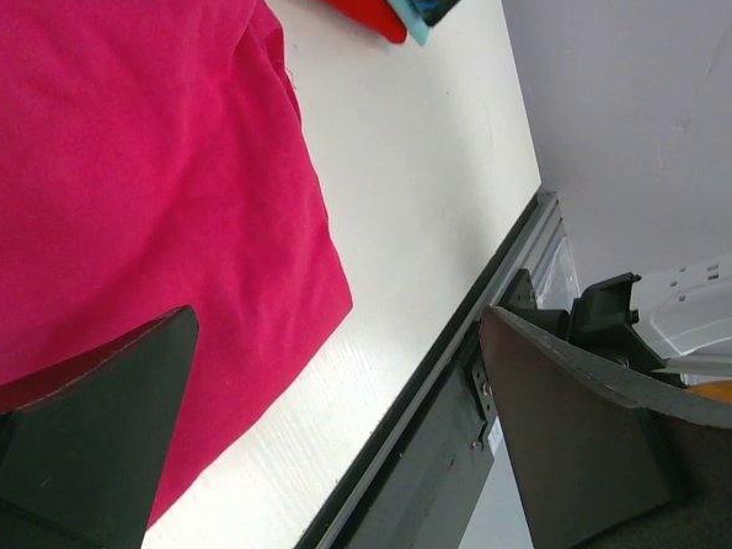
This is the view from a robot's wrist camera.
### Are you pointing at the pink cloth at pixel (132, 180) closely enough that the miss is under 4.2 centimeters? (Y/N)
N

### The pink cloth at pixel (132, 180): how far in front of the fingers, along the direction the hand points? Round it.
About 0.06 meters.

